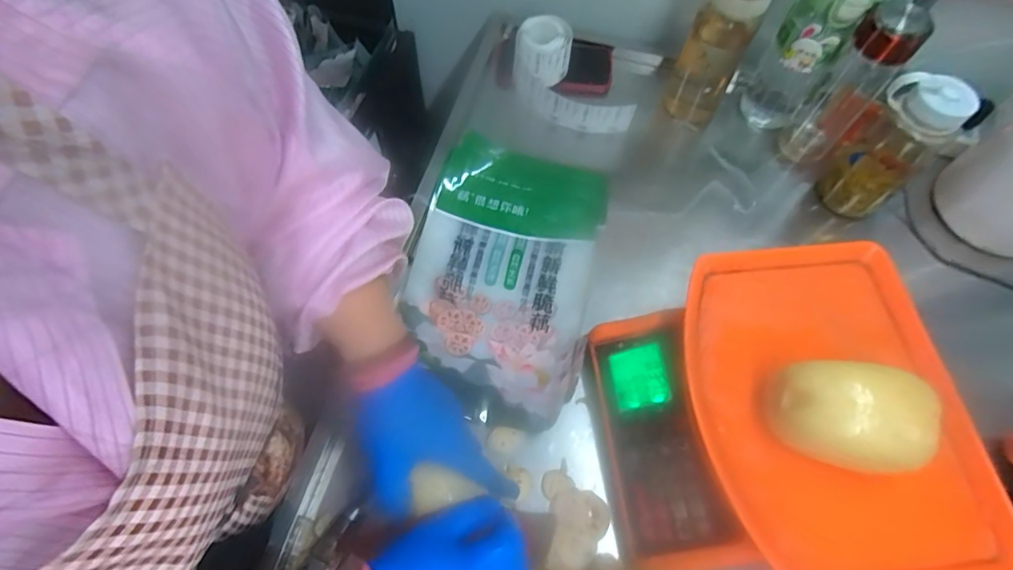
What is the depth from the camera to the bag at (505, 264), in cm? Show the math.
Edge pixels: (523, 154), (473, 419)
True size across the view ≈ 31.7 cm
Size in the image = √((523 - 473)² + (419 - 154)²) = 270 px
Focal length ≈ 510 px
Depth = focal length · true size / size in the image = 510 · 31.7 / 270 = 59.9 cm
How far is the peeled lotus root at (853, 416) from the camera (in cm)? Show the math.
Edge pixels: (764, 407), (941, 425)
True size across the view ≈ 13.6 cm
Size in the image = √((941 - 764)² + (425 - 407)²) = 178 px
Depth = focal length · true size / size in the image = 510 · 13.6 / 178 = 39.0 cm
